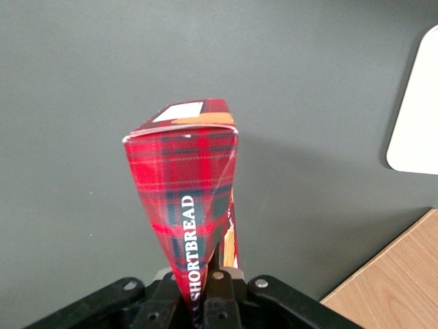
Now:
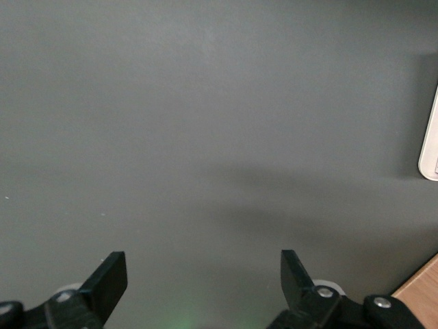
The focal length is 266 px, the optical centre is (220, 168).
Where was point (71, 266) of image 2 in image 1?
[61, 241]
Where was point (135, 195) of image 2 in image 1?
[121, 175]
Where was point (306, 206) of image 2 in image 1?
[282, 191]
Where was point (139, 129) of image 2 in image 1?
[124, 113]
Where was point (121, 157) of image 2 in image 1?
[107, 139]
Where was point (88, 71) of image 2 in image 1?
[74, 54]
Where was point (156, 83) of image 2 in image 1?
[141, 69]
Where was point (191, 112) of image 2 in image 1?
[175, 98]
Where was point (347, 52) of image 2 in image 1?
[325, 45]
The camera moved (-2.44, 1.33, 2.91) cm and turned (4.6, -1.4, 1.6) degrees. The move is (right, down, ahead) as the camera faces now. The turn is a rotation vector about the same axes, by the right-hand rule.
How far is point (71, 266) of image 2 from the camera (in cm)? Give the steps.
In image 1: (61, 241)
Lens distortion: small
Without the rotation = (61, 241) rotated by (-4.6, 1.4, -1.6) degrees = (68, 268)
Disparity in x = 68 - 71 = -3 px, too small to triangulate
Depth by eye ≈ 60.8 cm
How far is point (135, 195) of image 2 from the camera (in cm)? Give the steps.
In image 1: (121, 175)
Lens distortion: small
Without the rotation = (121, 175) rotated by (-4.6, 1.4, -1.6) degrees = (128, 199)
Disparity in x = 128 - 135 = -7 px, too small to triangulate
Depth by eye ≈ 55.0 cm
